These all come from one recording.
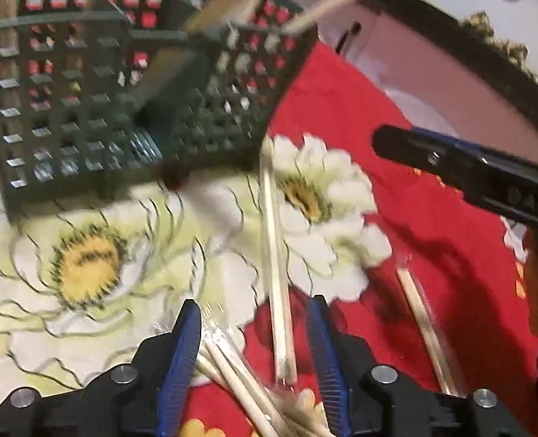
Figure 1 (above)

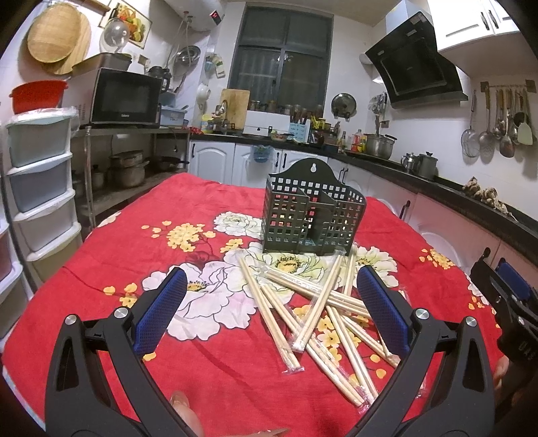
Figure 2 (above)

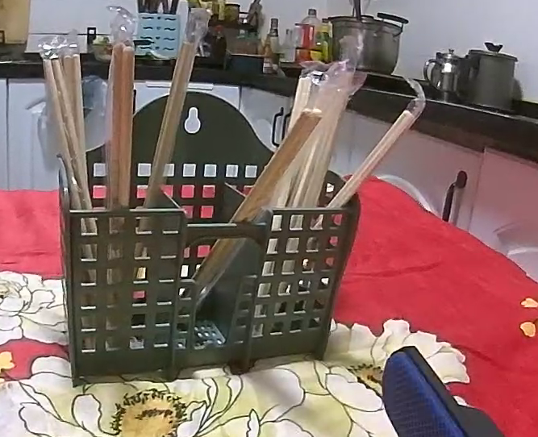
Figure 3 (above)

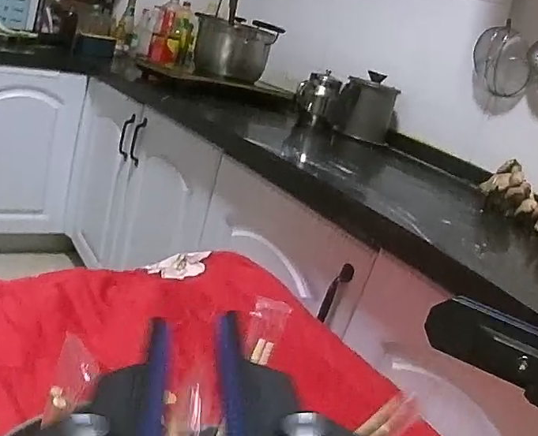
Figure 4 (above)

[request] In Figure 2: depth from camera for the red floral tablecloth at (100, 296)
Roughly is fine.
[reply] 18 cm.
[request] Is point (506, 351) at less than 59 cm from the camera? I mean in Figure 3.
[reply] Yes.
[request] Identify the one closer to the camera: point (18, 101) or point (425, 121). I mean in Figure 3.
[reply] Point (425, 121).
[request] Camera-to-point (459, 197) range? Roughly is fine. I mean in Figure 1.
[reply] 34 cm.
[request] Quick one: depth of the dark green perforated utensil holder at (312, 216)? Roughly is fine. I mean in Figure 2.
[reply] 36 cm.
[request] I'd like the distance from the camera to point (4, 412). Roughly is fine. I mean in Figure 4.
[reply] 32 cm.
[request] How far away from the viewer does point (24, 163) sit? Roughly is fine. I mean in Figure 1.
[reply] 13 cm.
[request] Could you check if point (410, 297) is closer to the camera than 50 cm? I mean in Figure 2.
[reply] Yes.
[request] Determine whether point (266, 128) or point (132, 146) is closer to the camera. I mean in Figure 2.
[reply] Point (132, 146).
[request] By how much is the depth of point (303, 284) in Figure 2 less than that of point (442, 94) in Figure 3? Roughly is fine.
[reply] 102 cm.
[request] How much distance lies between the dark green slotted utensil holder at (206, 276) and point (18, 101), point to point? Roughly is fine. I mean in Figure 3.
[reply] 152 cm.
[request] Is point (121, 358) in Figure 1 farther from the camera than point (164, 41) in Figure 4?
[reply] No.
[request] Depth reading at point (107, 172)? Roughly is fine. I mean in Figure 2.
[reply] 95 cm.
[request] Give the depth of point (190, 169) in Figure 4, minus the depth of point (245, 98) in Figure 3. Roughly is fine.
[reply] -72 cm.
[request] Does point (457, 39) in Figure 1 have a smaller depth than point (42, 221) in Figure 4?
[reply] Yes.
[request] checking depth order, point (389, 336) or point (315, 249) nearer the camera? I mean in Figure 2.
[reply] Point (389, 336).
